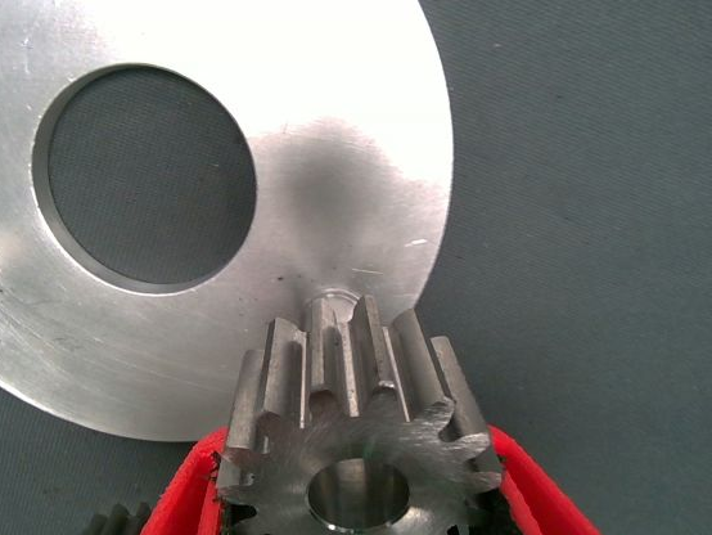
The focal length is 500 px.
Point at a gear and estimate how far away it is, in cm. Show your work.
Position in the image: (359, 453)
Endpoints: (226, 500), (468, 390)
Size in the image = sqrt((468 - 226)^2 + (500 - 390)^2) = 266 px
Real size: about 4.0 cm
Depth = focal length * real size / size in the image = 500 * 4.0 / 266 = 7.5 cm
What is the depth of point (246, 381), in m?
0.086
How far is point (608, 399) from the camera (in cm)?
13.4
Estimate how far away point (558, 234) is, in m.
0.116
